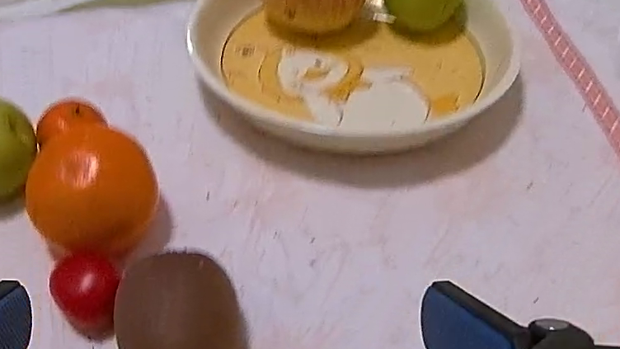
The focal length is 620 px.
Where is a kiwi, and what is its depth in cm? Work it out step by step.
Position in the image: (180, 336)
Edge pixels: (117, 346), (245, 326)
Apparent span = √((245 − 117)² + (346 − 326)²) = 130 px
Real span ≈ 5.0 cm
Distance from the camera = focal length × real span ÷ apparent span = 620 × 5.0 ÷ 130 = 23.8 cm
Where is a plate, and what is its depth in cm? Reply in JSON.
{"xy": [502, 63], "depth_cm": 32.5}
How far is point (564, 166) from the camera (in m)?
0.295
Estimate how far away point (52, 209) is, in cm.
26.3
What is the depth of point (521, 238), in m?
0.267
